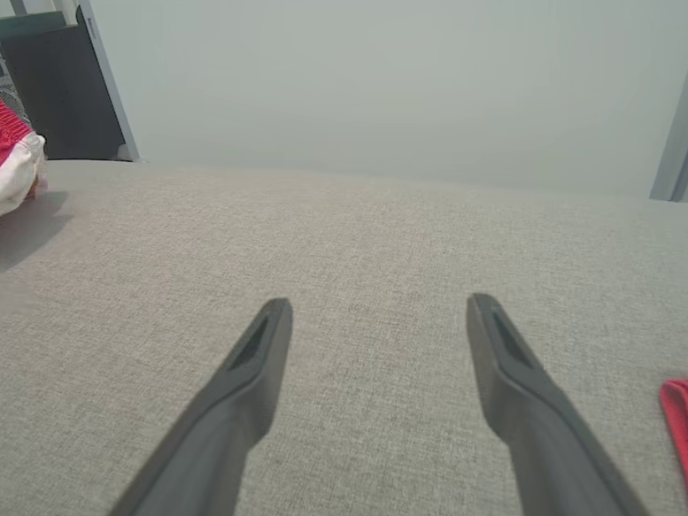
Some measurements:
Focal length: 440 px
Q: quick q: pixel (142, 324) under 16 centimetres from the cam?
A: No.
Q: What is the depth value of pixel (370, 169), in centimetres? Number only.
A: 76.3
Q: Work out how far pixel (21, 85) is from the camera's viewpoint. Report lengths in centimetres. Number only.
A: 124.7
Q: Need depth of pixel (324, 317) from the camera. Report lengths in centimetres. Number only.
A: 23.9
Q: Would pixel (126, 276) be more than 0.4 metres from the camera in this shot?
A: No.
